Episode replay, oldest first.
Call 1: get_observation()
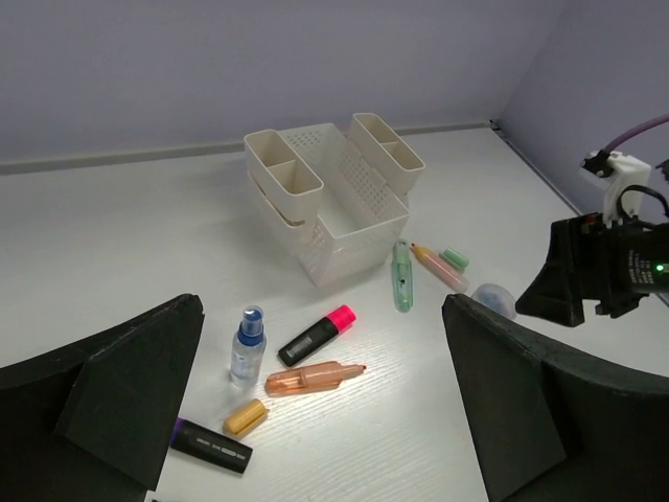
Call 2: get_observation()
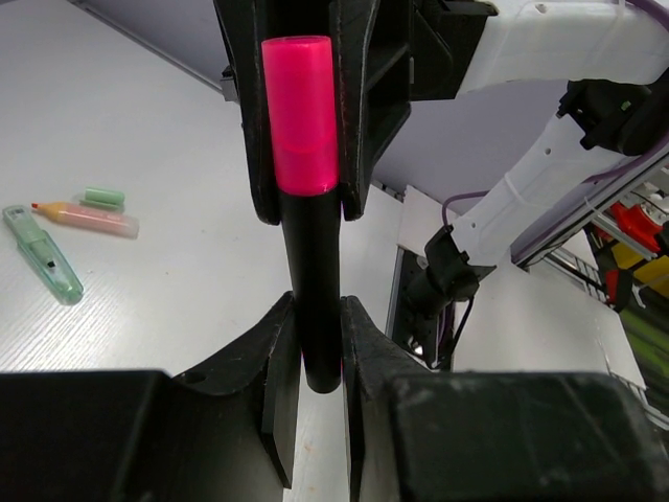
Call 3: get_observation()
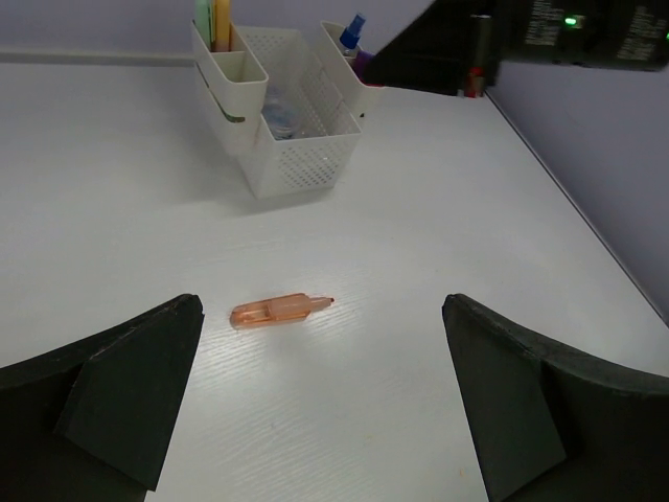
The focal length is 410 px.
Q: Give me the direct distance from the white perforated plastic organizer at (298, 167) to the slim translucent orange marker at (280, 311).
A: 17.4 centimeters
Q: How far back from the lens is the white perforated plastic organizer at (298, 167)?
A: 48.8 centimeters
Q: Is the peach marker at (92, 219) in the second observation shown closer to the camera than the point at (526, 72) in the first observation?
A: yes
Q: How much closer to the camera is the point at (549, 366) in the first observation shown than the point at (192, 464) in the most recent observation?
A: 26.4 centimeters
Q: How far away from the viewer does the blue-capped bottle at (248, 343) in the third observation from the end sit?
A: 36.7 centimeters
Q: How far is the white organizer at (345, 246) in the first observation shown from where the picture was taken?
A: 49.9 centimeters
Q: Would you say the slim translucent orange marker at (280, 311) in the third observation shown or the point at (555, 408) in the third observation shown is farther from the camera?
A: the slim translucent orange marker at (280, 311) in the third observation shown
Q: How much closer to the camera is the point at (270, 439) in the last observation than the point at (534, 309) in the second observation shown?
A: 42.4 centimeters
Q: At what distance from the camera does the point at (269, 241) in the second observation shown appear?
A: 56.7 centimeters
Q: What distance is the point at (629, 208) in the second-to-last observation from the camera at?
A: 132.2 centimeters
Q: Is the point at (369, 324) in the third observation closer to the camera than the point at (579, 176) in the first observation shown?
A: yes
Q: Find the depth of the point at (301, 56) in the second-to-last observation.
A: 8.1 centimeters
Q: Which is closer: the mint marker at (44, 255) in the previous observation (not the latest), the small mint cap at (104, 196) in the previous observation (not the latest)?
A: the mint marker
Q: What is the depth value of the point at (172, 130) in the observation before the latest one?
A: 60.5 centimeters
